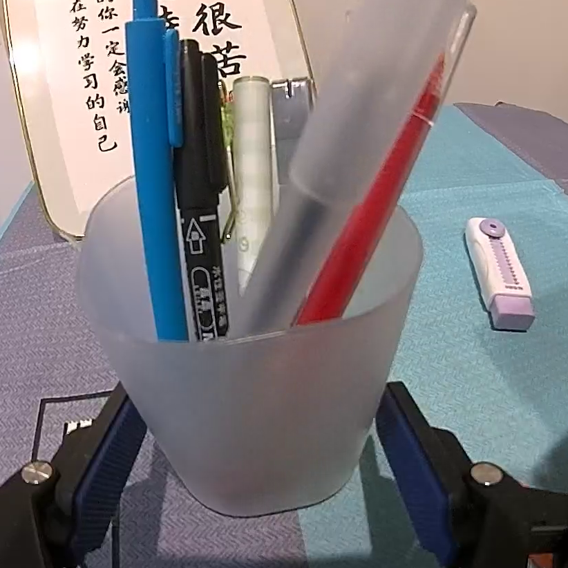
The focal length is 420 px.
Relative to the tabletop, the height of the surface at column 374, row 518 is 0.0 inches.
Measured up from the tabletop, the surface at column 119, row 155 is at 1.6 inches.
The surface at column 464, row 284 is 0.0 inches above the tabletop.
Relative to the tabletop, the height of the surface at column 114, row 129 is 2.2 inches.
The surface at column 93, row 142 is 2.1 inches above the tabletop.
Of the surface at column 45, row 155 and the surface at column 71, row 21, the surface at column 45, row 155 is lower.
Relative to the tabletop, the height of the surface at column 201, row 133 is 4.1 inches.
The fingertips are 1.1 inches off the tabletop.
